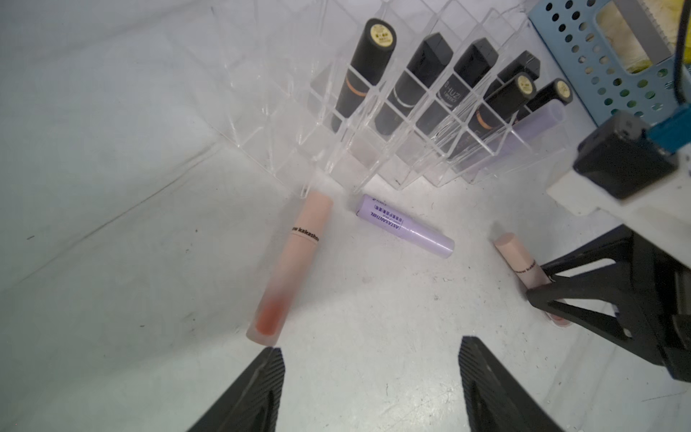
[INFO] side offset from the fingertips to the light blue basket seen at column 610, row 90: 30 centimetres right
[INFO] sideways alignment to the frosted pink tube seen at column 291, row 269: 4 centimetres left
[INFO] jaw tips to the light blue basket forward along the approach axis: 26 centimetres
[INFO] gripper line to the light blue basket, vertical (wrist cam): 8 centimetres up
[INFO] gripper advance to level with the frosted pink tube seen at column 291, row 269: 6 centimetres
